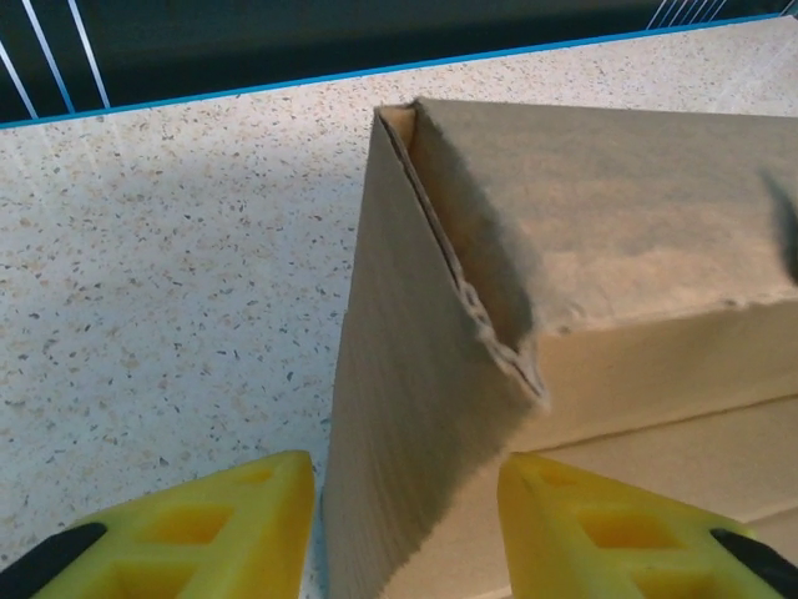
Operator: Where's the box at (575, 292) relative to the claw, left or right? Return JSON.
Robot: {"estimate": "right"}
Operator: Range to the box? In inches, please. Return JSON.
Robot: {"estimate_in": 2.1}
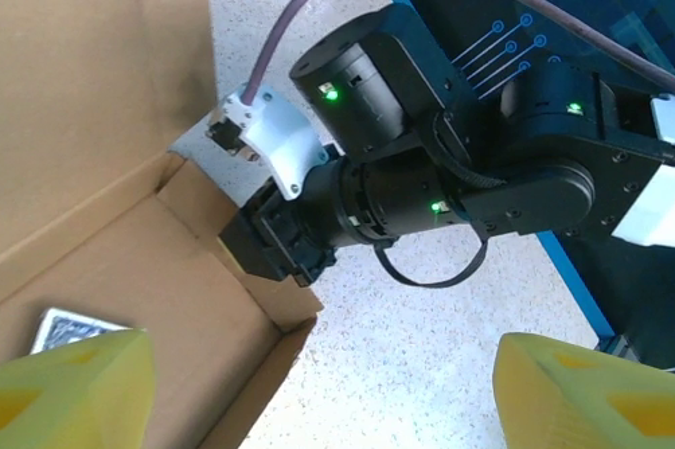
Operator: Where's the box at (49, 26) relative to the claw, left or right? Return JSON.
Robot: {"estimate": "left"}
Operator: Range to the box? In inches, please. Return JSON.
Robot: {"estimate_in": 11.0}
